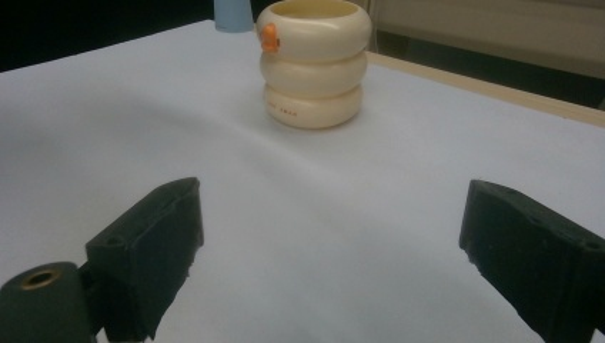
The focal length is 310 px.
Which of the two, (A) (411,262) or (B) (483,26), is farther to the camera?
(B) (483,26)

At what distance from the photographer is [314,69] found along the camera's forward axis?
0.873 feet

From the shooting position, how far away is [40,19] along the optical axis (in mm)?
502

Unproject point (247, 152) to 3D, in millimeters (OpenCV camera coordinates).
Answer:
(-49, -17, 280)

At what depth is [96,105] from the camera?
0.344 meters

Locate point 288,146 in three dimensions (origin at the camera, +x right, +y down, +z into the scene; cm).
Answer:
(-1.2, -2.2, 28.6)

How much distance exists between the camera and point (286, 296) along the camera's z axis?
177 mm

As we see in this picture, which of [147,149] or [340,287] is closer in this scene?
[340,287]

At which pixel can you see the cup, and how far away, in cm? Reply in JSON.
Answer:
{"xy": [314, 63], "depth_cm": 26.4}

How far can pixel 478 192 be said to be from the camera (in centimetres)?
8.6

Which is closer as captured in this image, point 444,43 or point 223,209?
point 223,209

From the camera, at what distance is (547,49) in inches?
50.82

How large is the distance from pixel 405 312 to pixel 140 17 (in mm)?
682

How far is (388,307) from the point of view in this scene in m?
0.171

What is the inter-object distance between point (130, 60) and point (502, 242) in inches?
19.75

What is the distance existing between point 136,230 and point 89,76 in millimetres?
435

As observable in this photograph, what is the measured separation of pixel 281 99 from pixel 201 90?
5.18 inches

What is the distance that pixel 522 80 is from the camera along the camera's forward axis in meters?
1.680
